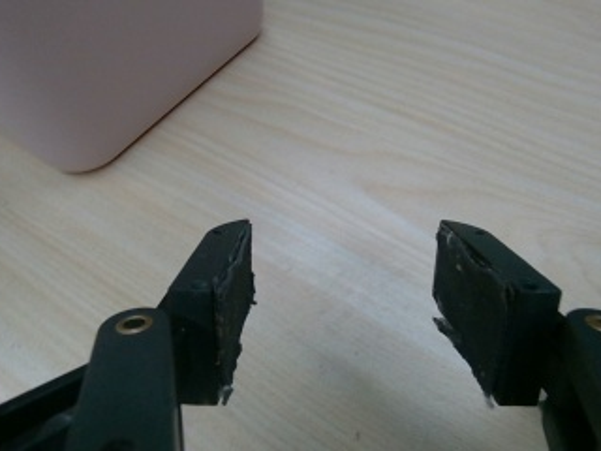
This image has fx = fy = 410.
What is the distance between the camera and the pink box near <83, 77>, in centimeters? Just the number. 15.9
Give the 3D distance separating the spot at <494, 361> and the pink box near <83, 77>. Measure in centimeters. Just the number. 16.8
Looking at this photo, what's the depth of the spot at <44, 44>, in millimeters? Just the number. 141
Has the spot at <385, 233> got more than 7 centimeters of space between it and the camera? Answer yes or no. yes
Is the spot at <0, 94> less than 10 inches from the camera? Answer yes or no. yes
